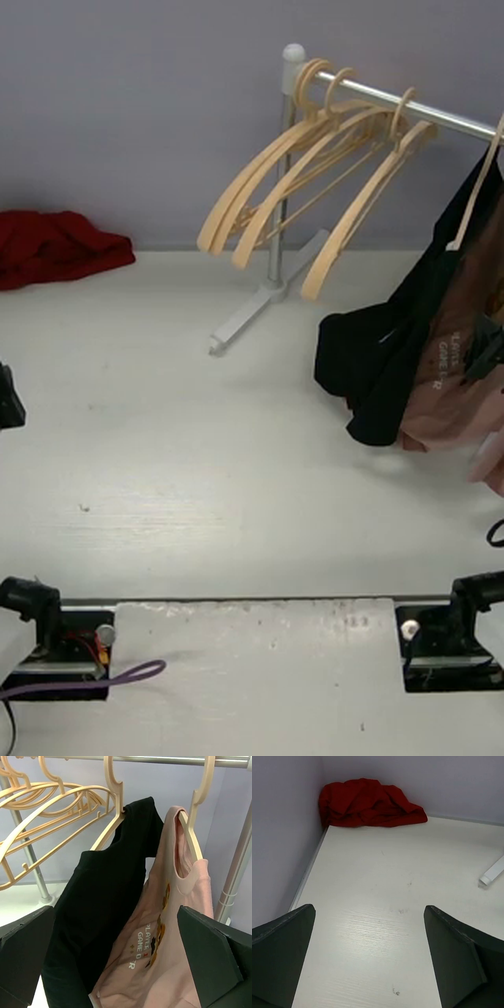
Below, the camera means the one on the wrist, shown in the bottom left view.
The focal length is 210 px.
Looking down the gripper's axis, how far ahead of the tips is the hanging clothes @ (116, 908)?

147 mm.

